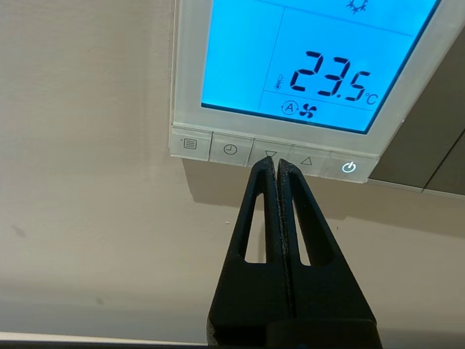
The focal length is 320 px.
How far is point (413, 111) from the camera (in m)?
0.119
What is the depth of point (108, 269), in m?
0.215
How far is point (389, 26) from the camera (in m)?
0.096
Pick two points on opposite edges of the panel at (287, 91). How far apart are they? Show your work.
Actual size ~ 8.7 cm
Endpoints: (173, 91), (421, 91)
Apparent size = 421 - 173 = 248 px
